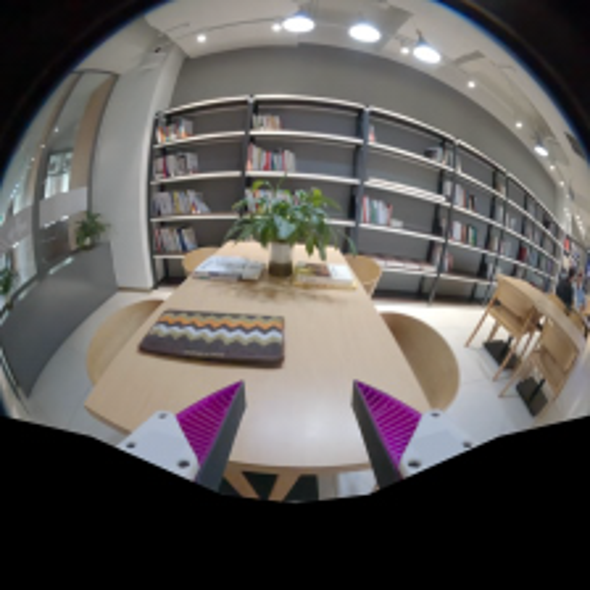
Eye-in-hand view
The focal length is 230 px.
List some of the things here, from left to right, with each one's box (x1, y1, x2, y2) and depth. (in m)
1. wooden table: [84, 274, 429, 500]; 0.339 m
2. wooden chair: [87, 300, 163, 385]; 0.529 m
3. book: [140, 308, 284, 363]; 0.499 m
4. wooden chair: [182, 248, 219, 277]; 1.212 m
5. book: [192, 255, 266, 279]; 0.861 m
6. green potted plant: [227, 182, 356, 277]; 0.695 m
7. book: [292, 261, 356, 290]; 0.837 m
8. wooden chair: [345, 255, 382, 295]; 1.216 m
9. wooden chair: [382, 313, 461, 411]; 0.603 m

